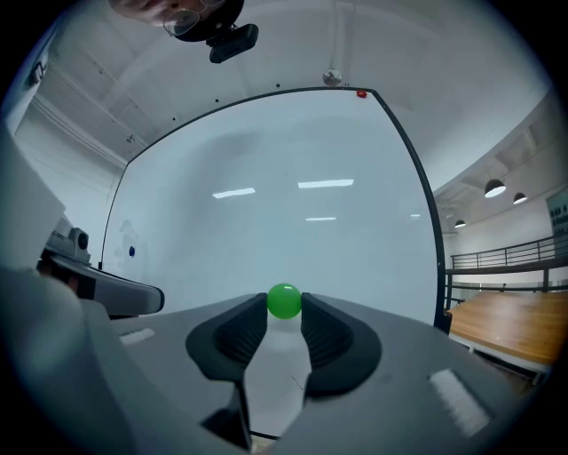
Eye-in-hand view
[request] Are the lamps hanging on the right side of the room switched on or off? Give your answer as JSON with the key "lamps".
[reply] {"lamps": "on"}
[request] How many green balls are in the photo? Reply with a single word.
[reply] One
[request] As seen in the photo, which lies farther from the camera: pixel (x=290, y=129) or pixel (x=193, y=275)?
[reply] Pixel (x=290, y=129)
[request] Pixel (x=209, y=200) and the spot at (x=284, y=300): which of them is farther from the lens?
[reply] Pixel (x=209, y=200)
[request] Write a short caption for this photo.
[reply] Gripper holding a green ball before a whiteboard
